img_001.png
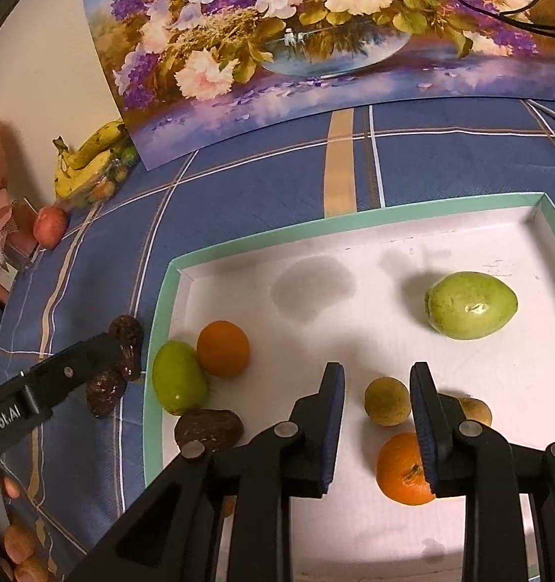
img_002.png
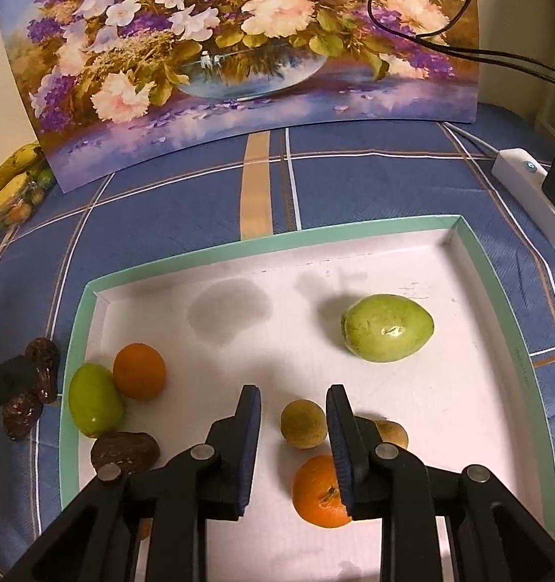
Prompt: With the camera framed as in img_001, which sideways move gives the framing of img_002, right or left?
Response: right

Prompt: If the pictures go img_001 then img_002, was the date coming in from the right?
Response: yes

